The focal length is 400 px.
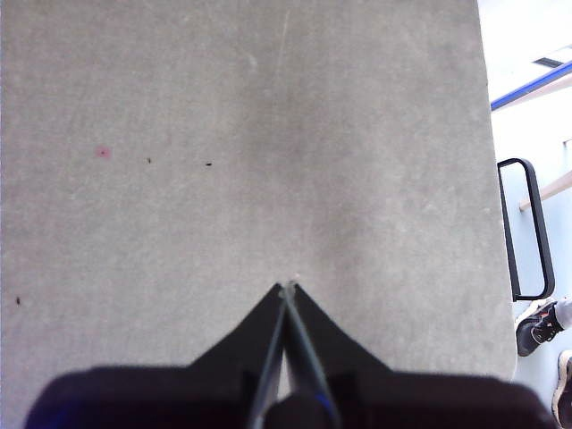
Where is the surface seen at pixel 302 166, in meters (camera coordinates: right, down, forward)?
(0.010, -0.049, 0.418)

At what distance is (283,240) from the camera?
1.298 ft

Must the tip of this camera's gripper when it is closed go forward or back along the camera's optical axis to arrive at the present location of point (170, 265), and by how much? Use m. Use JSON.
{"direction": "forward", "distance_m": 0.215}

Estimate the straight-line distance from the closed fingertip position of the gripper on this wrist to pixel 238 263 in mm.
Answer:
246

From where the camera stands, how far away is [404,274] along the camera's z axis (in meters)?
0.449

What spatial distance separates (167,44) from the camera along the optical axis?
14.99 inches

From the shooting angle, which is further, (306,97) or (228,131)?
(306,97)

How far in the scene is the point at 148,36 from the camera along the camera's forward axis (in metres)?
0.375

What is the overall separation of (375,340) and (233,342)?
360mm

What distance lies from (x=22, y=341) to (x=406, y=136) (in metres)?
0.426

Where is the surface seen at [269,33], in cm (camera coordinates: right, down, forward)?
(-2.5, -19.1, 42.9)

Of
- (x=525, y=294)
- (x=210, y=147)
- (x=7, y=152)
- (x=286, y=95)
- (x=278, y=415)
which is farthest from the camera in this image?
(x=525, y=294)

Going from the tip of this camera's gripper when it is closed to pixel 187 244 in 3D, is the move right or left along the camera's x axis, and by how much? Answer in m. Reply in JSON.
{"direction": "left", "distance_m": 0.094}

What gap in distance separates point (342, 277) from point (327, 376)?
34.5 centimetres

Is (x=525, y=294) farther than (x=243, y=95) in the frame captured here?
Yes

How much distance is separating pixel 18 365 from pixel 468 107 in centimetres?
55.6

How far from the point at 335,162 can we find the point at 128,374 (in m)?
0.394

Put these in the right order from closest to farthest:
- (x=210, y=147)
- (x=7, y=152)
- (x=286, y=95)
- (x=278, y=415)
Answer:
1. (x=278, y=415)
2. (x=7, y=152)
3. (x=210, y=147)
4. (x=286, y=95)

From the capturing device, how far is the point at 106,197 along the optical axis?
336 mm

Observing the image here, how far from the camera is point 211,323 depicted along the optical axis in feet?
1.164

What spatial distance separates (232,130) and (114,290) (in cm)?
18.0

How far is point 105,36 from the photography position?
0.358 metres

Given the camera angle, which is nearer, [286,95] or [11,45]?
[11,45]

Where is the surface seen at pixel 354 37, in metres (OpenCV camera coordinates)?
(0.072, -0.207, 0.476)

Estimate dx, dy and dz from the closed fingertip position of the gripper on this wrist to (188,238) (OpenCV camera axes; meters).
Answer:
(-0.093, -0.004, 0.225)

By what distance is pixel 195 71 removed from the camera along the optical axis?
0.387 metres

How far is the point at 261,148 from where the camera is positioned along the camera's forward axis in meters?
0.402
